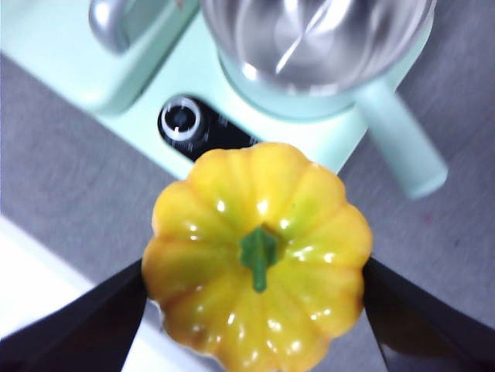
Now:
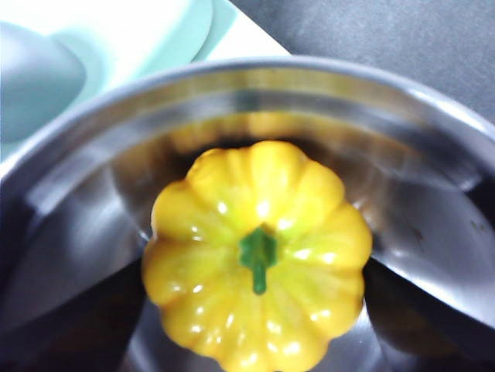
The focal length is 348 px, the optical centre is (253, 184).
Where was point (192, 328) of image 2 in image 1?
moved
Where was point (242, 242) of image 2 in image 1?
moved
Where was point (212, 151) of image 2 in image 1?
moved
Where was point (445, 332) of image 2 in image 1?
on the gripper
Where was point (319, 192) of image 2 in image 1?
moved
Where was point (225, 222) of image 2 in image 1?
moved
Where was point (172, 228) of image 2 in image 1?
moved
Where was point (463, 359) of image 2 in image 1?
on the gripper
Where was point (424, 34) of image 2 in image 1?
out of view
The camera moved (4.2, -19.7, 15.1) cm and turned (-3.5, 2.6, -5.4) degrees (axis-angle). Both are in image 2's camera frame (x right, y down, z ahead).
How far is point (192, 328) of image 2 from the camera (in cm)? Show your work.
In image 1: it moved, so can't triangulate
Depth ≈ 9.8 cm
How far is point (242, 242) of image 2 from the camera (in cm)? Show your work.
In image 1: it moved, so can't triangulate
Depth ≈ 10.2 cm
